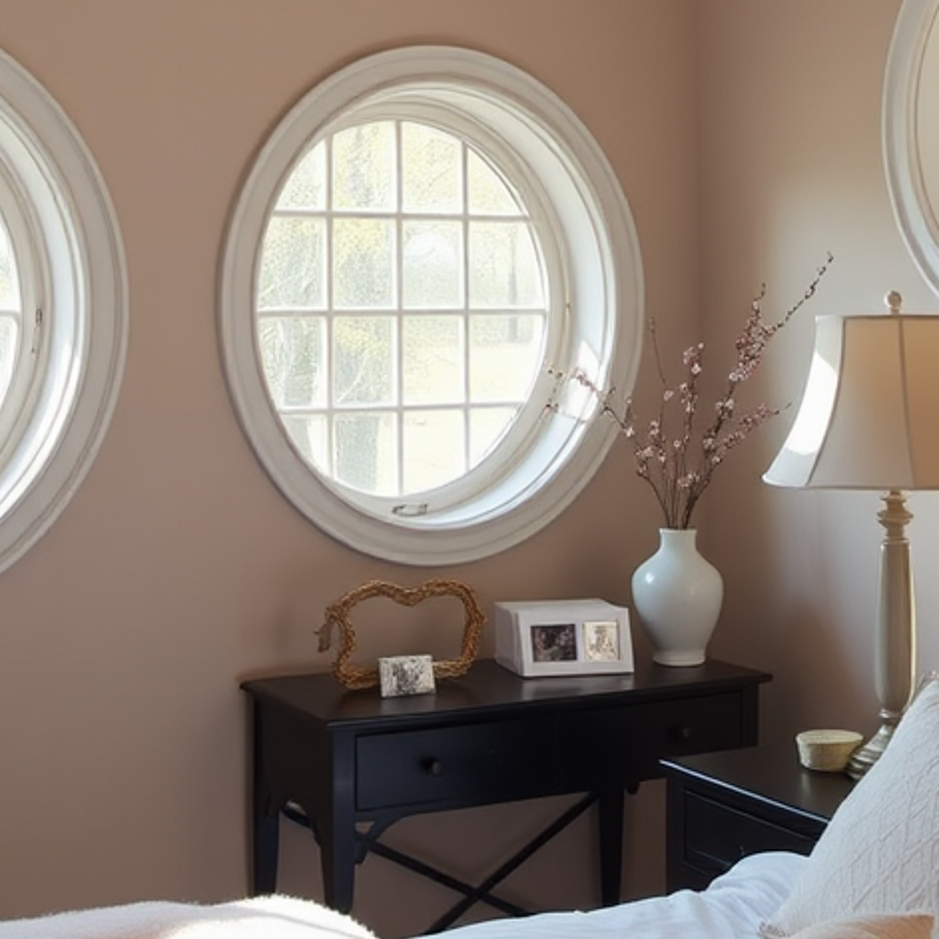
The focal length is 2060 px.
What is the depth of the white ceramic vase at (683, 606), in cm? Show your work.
Edges: (677, 529), (677, 667)
Physical size ≈ 26.9 cm
Size in pixels = 667 - 529 = 138 px
Distance from the camera = focal length * physical size / size in pixels = 2060 * 26.9 / 138 = 401.6 cm
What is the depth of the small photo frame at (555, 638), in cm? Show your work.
Edges: (494, 642), (632, 638)
Physical size ≈ 26.3 cm
Size in pixels = sqrt((632 - 494)^2 + (642 - 638)^2) = 138 px
Distance from the camera = focal length * physical size / size in pixels = 2060 * 26.3 / 138 = 392.6 cm
